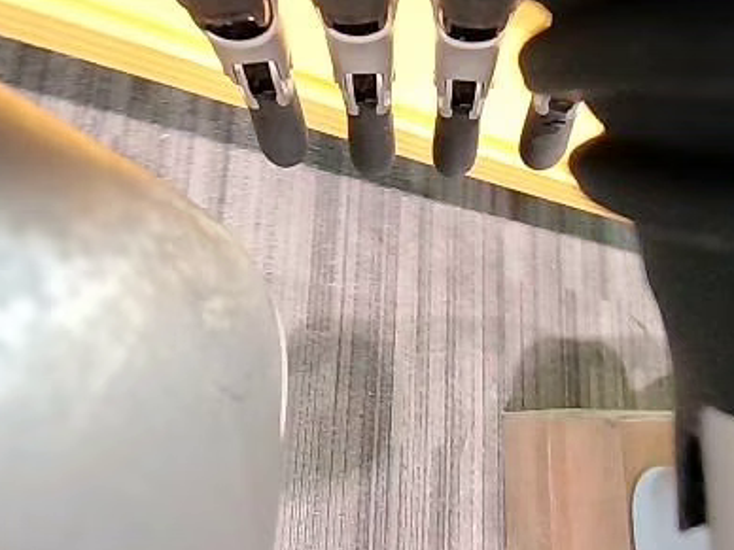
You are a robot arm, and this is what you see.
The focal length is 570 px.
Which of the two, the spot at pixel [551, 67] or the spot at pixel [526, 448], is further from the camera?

spot at pixel [526, 448]

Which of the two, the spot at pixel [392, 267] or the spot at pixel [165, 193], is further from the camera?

spot at pixel [392, 267]

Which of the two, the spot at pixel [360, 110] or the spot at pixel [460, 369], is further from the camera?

spot at pixel [460, 369]

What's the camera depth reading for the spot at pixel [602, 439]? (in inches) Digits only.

22.4

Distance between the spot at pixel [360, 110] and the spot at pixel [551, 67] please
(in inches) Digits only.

3.8

